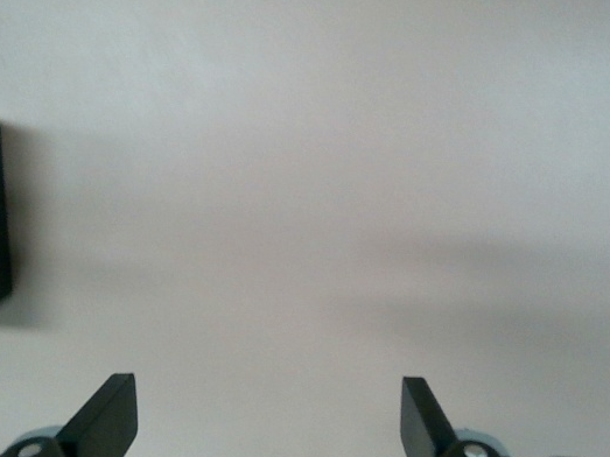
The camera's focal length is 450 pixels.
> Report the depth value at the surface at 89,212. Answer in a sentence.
From the lens, the surface at 89,212 is about 21.1 in away.
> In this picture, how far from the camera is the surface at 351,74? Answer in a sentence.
Relative to the camera, the surface at 351,74 sits at a depth of 19.0 in.
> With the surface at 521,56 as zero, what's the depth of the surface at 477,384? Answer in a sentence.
Measured from the camera, the surface at 477,384 sits behind the surface at 521,56 by 3.1 in.
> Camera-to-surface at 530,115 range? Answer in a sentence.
From the look of it, the surface at 530,115 is 18.9 in from the camera.
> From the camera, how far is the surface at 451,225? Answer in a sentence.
The camera's distance to the surface at 451,225 comes out to 20.1 in.
